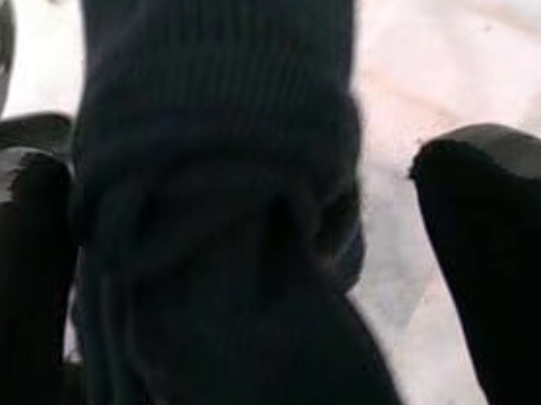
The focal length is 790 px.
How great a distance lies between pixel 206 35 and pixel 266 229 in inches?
0.88

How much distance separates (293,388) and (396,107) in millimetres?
820

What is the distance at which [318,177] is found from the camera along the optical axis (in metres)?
0.09

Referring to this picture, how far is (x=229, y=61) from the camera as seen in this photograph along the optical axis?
8.6 centimetres

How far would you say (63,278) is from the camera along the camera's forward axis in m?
0.09

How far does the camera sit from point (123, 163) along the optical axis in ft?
0.28

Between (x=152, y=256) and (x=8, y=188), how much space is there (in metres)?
0.02

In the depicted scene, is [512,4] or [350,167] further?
[512,4]

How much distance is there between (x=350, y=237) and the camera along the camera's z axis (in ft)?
0.35

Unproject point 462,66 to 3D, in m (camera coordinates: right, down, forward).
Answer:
(0.216, -0.154, 0.898)

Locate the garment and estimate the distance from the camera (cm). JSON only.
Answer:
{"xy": [208, 41], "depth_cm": 8.6}

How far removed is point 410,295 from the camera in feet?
2.69

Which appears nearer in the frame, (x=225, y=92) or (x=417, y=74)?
(x=225, y=92)

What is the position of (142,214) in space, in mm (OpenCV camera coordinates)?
(-14, 1, 84)

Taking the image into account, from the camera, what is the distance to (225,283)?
8.2 cm

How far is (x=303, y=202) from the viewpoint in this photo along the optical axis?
0.09 metres

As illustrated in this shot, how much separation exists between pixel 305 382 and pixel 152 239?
2.2cm
